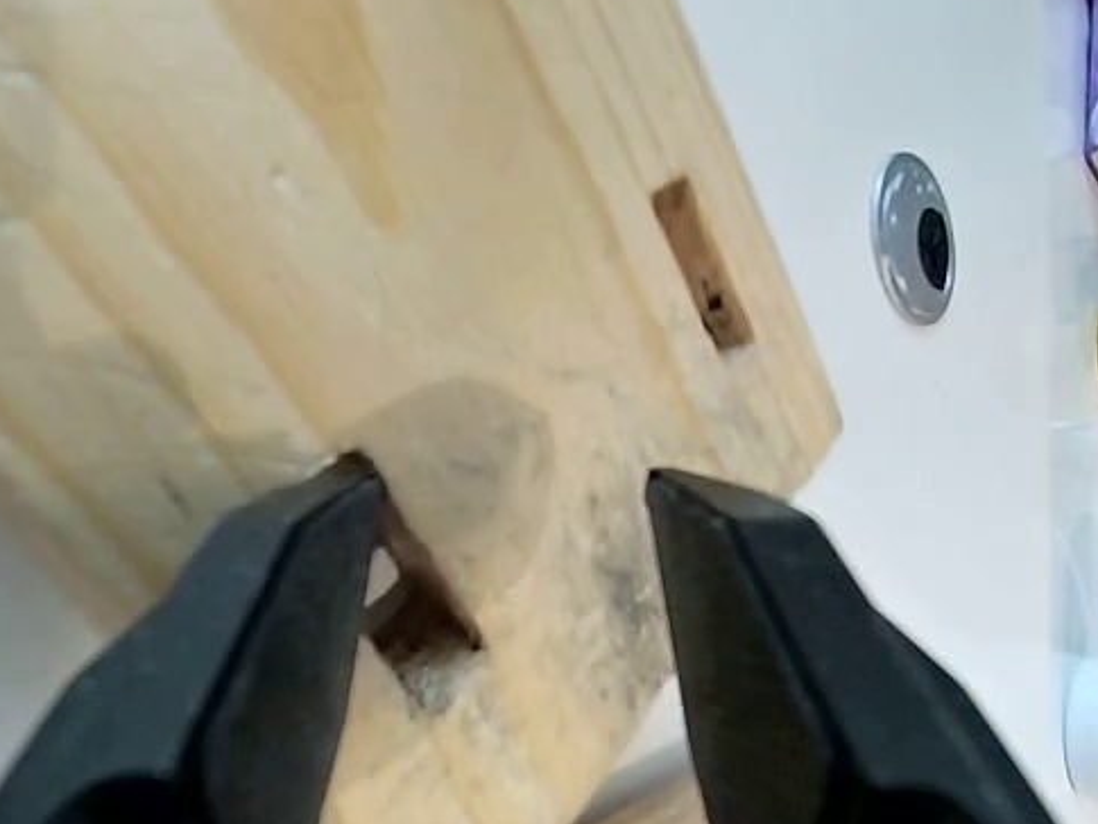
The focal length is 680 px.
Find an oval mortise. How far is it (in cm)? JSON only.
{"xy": [675, 202], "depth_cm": 13.1}
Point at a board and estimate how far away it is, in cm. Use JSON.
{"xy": [193, 195], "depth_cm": 8.4}
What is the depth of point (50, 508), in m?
0.07
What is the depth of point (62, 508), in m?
0.08
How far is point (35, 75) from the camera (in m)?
0.07
